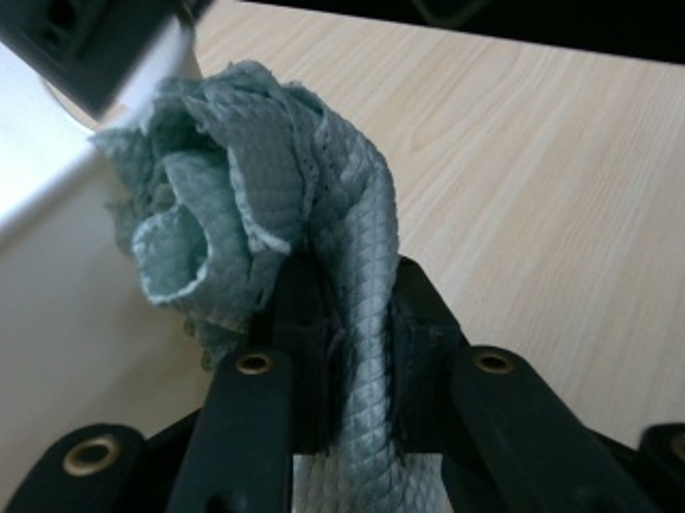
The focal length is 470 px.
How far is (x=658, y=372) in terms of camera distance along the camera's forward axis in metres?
0.182

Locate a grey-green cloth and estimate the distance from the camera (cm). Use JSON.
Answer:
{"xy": [268, 201], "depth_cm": 8.9}

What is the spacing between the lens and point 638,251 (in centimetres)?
21.5

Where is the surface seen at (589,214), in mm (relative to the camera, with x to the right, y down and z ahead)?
(118, -20, 230)

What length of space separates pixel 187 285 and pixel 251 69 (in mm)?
46

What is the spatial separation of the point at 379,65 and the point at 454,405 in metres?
0.304

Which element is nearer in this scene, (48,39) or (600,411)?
(48,39)

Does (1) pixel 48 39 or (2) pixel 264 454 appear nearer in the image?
(2) pixel 264 454

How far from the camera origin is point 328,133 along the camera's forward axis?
0.308ft

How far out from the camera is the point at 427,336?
7.6 cm

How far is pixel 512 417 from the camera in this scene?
0.059m

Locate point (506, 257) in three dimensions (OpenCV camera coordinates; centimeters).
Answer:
(7.5, 0.0, 22.1)

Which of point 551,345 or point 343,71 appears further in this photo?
point 343,71

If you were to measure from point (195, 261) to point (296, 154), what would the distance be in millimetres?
29

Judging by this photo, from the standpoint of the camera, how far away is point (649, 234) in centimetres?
22.0

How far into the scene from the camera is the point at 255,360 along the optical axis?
7.1 cm

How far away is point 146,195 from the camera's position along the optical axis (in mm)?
88

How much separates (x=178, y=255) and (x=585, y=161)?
23.3 centimetres
